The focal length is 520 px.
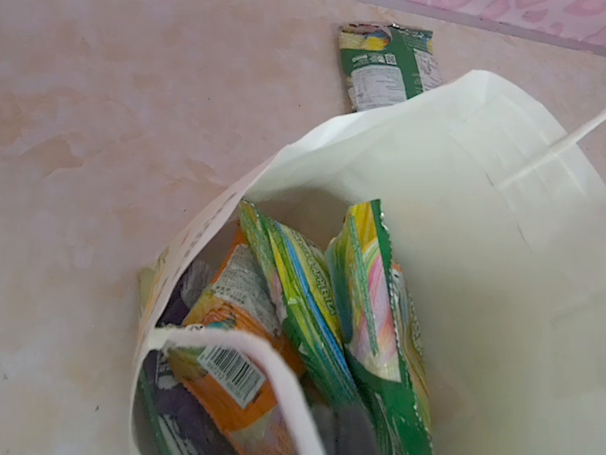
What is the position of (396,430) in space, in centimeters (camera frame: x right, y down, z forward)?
(4.7, 9.1, 27.2)

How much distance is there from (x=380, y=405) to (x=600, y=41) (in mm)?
769

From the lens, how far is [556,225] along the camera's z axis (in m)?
0.270

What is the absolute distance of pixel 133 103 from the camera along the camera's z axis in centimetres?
45.2

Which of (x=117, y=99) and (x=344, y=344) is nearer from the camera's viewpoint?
(x=344, y=344)

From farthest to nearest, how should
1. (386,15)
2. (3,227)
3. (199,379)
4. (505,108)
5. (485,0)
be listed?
(485,0) > (386,15) > (3,227) > (199,379) > (505,108)

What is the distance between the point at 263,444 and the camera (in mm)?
281

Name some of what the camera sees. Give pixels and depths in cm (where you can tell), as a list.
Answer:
- white cord handle (283, 381)
- snacks (308, 311): 29.7 cm

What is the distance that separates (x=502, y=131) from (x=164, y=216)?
0.278 m

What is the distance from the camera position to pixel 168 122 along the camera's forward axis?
45.8cm

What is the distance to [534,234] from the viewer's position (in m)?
0.280

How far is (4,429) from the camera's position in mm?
357

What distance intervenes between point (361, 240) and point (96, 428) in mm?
226

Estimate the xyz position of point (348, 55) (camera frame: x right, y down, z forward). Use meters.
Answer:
(0.048, -0.174, 0.536)

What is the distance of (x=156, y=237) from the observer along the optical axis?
42.5 cm

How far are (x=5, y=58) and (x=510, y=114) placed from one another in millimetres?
395

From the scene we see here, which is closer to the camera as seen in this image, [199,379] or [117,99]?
[199,379]

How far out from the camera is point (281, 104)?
50.7cm
